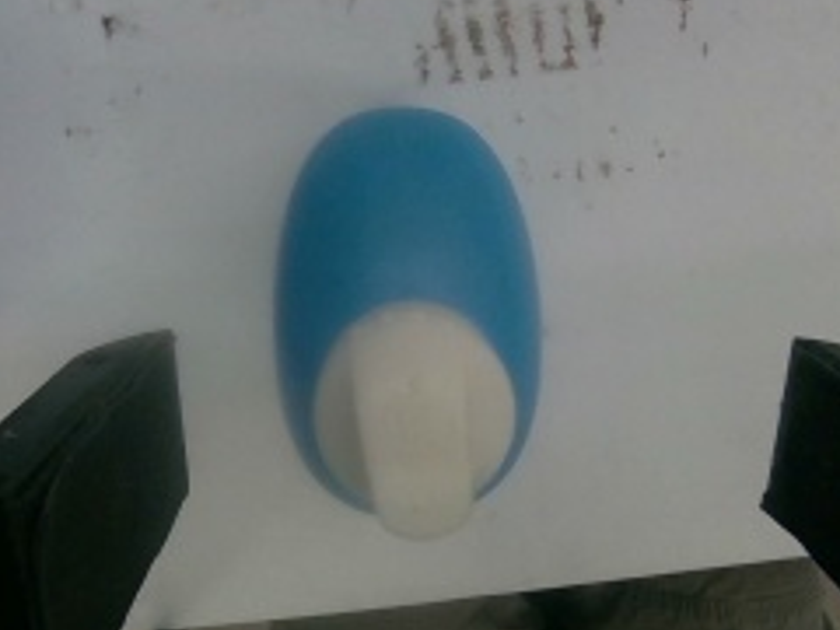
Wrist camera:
the white cap breadth:
1.2 inches
camera range to the white cap:
4.5 inches
